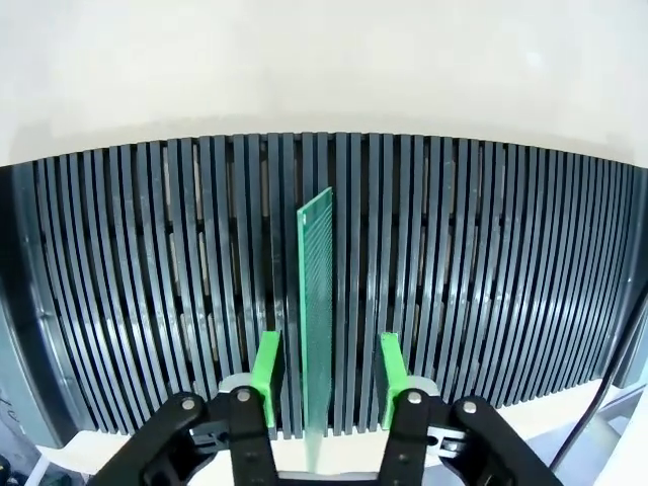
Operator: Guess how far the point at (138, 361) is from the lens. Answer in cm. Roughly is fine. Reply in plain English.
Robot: Looking through the camera, the point at (138, 361) is about 18 cm away.
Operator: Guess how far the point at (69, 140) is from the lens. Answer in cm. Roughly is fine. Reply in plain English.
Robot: Looking through the camera, the point at (69, 140) is about 16 cm away.
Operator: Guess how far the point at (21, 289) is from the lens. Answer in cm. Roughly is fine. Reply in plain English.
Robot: Looking through the camera, the point at (21, 289) is about 15 cm away.
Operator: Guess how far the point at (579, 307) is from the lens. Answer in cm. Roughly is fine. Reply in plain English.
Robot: Looking through the camera, the point at (579, 307) is about 21 cm away.
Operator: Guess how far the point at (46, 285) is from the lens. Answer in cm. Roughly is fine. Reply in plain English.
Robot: Looking through the camera, the point at (46, 285) is about 16 cm away.
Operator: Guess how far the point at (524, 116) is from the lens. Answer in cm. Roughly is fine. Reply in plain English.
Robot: Looking through the camera, the point at (524, 116) is about 19 cm away.
